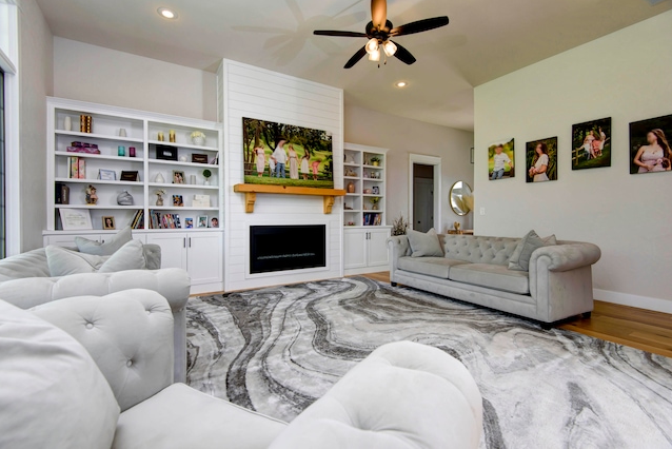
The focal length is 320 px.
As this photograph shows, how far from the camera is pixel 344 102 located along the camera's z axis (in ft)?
19.9

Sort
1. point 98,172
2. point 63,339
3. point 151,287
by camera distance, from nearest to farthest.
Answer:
point 63,339
point 151,287
point 98,172

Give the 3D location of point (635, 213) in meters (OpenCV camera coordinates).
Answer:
(3.41, -0.13, 3.60)

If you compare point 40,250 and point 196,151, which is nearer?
point 40,250

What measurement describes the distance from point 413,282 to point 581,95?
10.5ft

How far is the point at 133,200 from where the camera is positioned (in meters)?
4.18

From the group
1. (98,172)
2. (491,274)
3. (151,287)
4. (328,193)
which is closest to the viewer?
(151,287)

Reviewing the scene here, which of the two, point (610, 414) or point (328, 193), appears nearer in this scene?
point (610, 414)

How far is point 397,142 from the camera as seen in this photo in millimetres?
6848

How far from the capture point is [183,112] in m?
4.60

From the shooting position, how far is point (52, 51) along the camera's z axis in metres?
3.81

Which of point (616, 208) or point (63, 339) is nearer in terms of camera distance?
point (63, 339)

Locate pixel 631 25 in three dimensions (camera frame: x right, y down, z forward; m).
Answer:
(3.36, -2.25, 3.58)

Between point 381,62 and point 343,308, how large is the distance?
3.35 m

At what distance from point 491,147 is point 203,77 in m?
4.59

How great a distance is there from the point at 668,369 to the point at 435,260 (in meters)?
2.24

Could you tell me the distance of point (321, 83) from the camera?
5191mm

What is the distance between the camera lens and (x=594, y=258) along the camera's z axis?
3.04m

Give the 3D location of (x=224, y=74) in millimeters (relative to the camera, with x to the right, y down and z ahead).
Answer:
(-1545, -2092, 4403)

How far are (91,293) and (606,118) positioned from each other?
17.0 ft

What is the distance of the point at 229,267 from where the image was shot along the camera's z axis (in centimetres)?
445

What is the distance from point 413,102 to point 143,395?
20.0ft

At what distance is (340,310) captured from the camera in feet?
11.3
